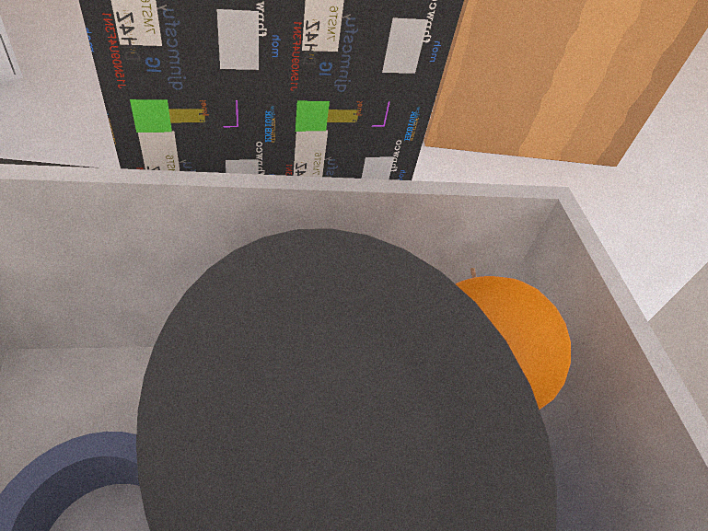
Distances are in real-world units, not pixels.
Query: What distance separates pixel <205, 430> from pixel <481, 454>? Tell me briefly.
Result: Between pixel <205, 430> and pixel <481, 454>, the distance is 0.148 meters.
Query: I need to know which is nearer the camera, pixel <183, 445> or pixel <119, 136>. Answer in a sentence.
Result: Looking at pixel <183, 445> and pixel <119, 136>, what sits nearer the lens is pixel <183, 445>.
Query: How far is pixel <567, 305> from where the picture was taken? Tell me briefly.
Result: Pixel <567, 305> appears at a camera distance of 0.316 meters.
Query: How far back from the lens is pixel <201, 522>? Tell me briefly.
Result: From the lens, pixel <201, 522> is about 0.265 meters away.
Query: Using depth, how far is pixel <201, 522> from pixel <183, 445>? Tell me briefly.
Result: The 3D distance between pixel <201, 522> and pixel <183, 445> comes to 0.040 meters.
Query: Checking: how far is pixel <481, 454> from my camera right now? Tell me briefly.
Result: The distance between the lens and pixel <481, 454> is 0.206 meters.
